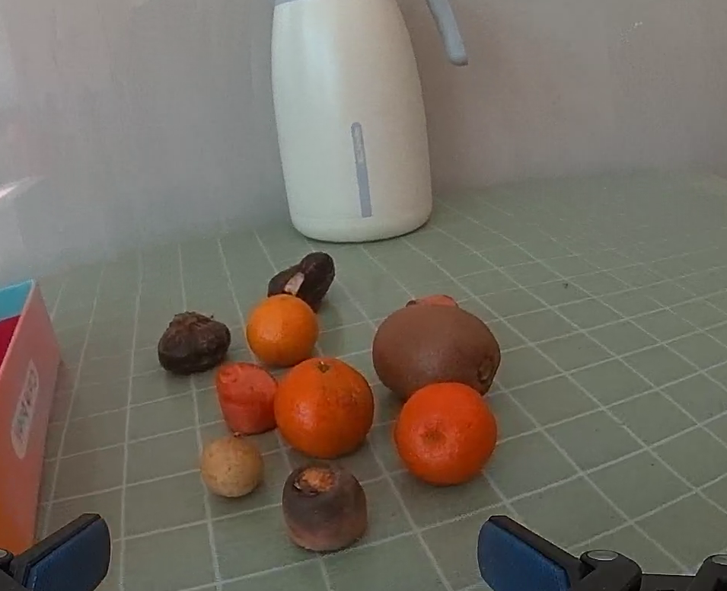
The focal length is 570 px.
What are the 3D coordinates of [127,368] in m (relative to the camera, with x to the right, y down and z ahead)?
(-0.137, 0.040, 0.309)

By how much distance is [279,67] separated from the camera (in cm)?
42.5

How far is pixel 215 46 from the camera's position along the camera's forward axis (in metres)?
0.482

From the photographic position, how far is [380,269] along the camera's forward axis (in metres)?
0.407

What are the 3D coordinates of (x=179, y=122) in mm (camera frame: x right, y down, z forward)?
(-166, -165, 496)

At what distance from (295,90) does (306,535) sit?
346mm

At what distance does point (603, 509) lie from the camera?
184mm

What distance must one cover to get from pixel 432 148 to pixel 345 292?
261 millimetres

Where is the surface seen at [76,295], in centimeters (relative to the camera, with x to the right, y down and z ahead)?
(-23.1, -0.5, 42.1)

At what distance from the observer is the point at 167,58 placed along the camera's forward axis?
0.472m

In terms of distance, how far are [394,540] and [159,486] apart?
102 millimetres

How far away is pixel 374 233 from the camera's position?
0.453m

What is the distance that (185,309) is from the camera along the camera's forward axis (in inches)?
14.87

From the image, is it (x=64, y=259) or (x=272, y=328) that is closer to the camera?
(x=272, y=328)

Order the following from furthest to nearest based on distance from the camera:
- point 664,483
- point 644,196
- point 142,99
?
1. point 644,196
2. point 142,99
3. point 664,483

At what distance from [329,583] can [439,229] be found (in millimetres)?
347

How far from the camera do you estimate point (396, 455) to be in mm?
225

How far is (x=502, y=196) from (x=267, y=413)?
38.5 cm

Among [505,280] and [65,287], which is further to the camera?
[65,287]

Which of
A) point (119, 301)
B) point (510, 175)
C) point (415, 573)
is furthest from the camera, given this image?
point (510, 175)

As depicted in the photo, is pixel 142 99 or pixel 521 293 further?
pixel 142 99

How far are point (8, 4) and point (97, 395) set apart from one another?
1.298ft

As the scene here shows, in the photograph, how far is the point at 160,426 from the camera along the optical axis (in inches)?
10.04
